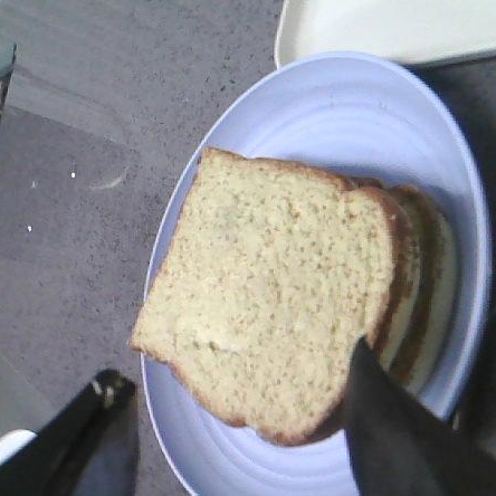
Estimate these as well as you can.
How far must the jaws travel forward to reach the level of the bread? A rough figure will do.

10cm.

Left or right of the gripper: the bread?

Right.

